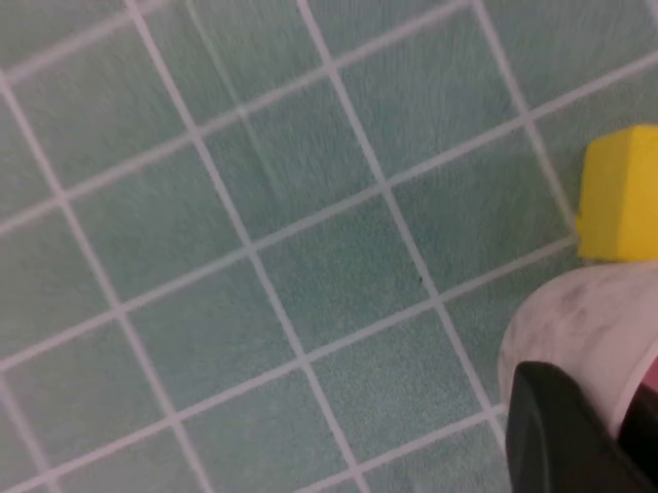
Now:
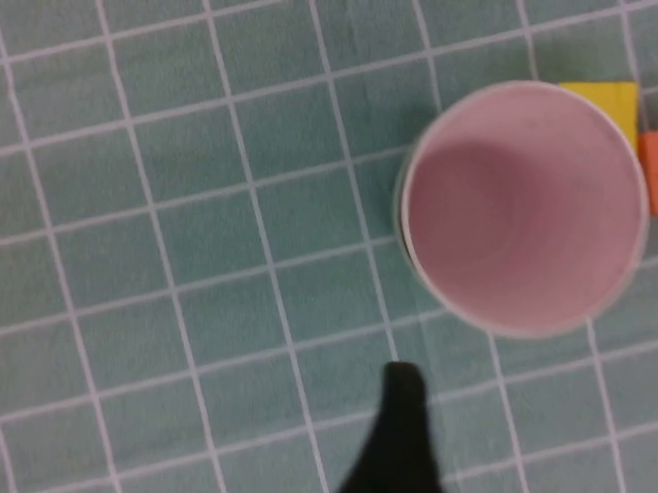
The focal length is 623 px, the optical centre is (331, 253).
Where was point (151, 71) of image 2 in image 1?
out of view
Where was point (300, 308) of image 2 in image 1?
out of view
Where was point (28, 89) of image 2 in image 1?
out of view
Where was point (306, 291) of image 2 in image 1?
out of view
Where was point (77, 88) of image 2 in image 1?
out of view
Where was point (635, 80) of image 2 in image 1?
out of view
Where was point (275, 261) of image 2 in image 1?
out of view
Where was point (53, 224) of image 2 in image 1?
out of view
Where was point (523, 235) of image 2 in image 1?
out of view
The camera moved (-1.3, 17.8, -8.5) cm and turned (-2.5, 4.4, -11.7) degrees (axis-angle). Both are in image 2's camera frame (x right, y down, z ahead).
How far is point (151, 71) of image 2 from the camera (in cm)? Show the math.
Match in image 1: out of view, so can't triangulate
Depth by eye ≈ 31.0 cm
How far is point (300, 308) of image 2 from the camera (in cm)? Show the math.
Match in image 1: out of view, so can't triangulate
Depth by eye ≈ 31.2 cm
